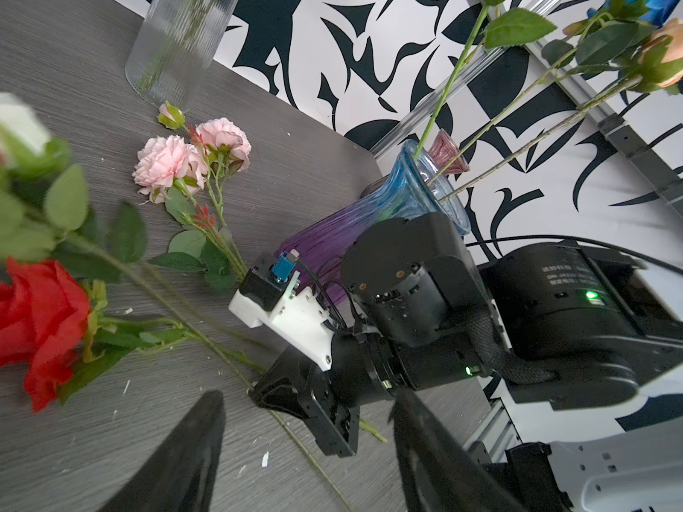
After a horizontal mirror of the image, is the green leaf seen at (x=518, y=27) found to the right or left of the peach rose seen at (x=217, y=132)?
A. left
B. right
A. left
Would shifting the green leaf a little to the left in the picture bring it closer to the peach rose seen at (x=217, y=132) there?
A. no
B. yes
B. yes
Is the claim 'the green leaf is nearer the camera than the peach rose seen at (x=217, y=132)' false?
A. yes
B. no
B. no
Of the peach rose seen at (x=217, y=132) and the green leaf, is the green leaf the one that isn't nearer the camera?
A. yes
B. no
B. no
